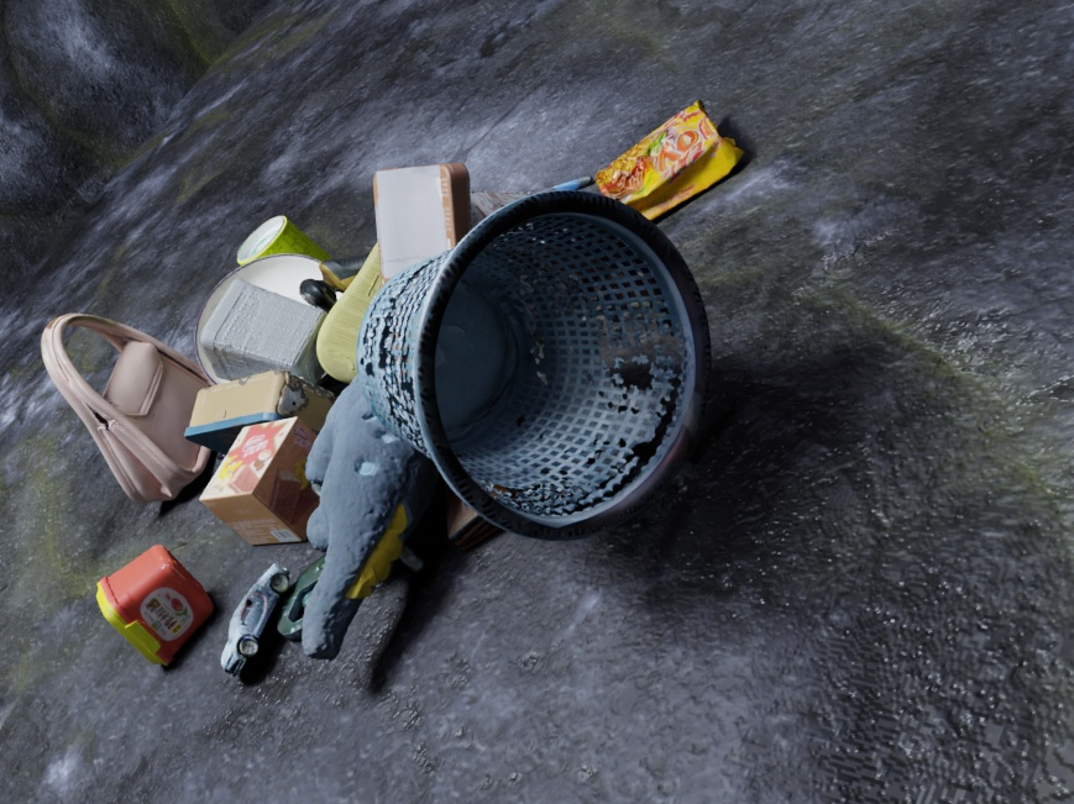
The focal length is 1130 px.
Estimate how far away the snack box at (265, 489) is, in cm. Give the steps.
Edge pixels: (260, 423), (260, 545)
Actual span across the line of sight ~ 11.9 cm
Span in the image = 545 - 423 = 122 px
Depth = focal length * actual span / span in the image = 1130 * 11.9 / 122 = 110.2 cm
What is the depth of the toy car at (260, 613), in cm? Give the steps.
Edge pixels: (279, 563), (225, 673)
Actual span across the line of sight ~ 10.6 cm
Span in the image = sqrt((279 - 225)**2 + (673 - 563)**2) = 123 px
Depth = focal length * actual span / span in the image = 1130 * 10.6 / 123 = 97.4 cm
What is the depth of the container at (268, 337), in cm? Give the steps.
Edge pixels: (199, 331), (317, 331)
Actual span across the line of sight ~ 12.7 cm
Span in the image = 317 - 199 = 118 px
Depth = focal length * actual span / span in the image = 1130 * 12.7 / 118 = 121.6 cm
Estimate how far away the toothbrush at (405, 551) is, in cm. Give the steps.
Edge pixels: (314, 485), (419, 571)
Actual span across the line of sight ~ 11.7 cm
Span in the image = sqrt((419 - 314)**2 + (571 - 485)**2) = 136 px
Depth = focal length * actual span / span in the image = 1130 * 11.7 / 136 = 97.2 cm
